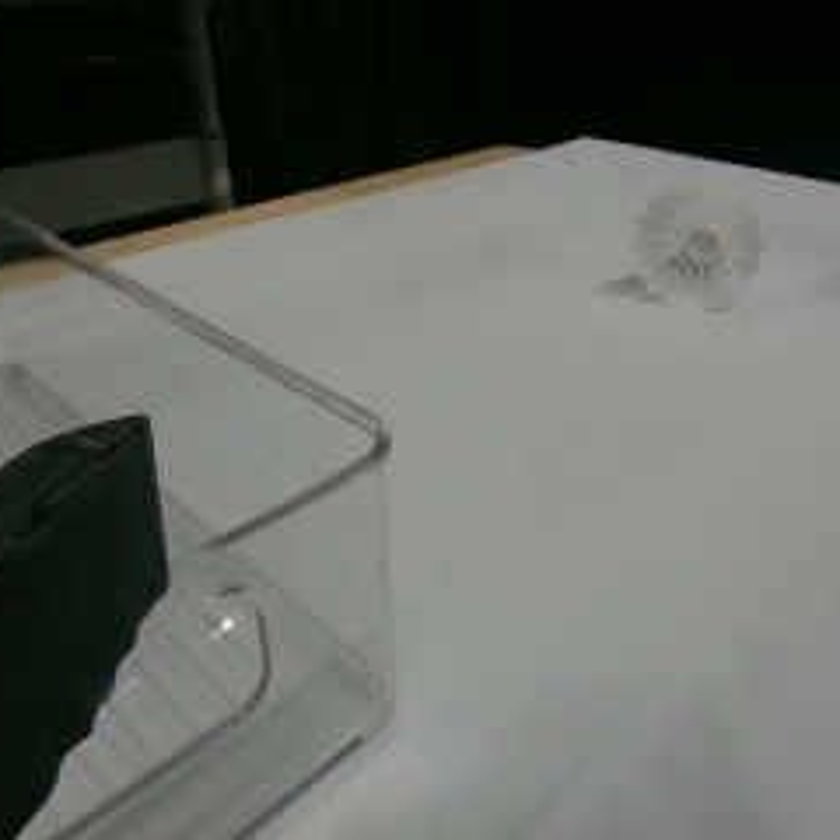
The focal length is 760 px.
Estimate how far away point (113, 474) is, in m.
0.08
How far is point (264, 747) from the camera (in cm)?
14.5
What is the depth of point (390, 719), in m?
0.18
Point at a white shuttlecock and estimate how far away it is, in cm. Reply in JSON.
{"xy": [698, 243], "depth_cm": 39.2}
